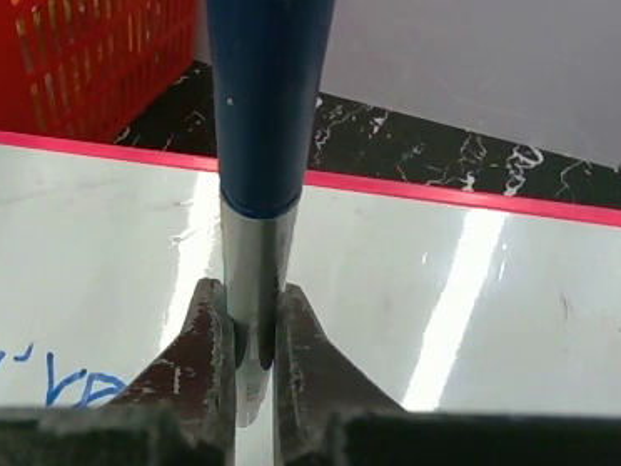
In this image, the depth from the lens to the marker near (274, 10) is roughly 2.1 inches.
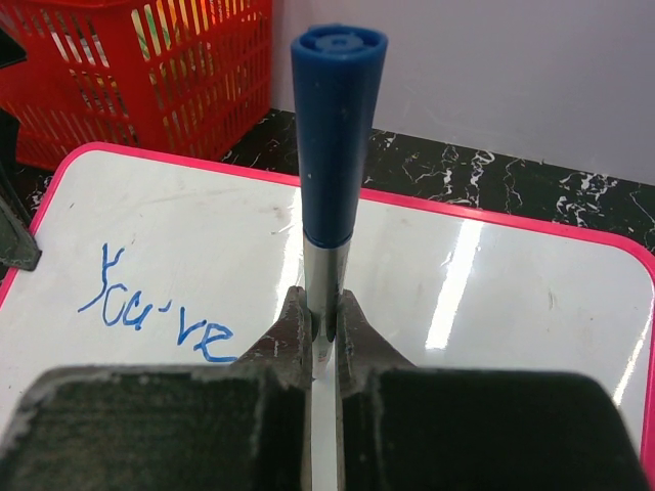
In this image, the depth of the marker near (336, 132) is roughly 2.2 inches.
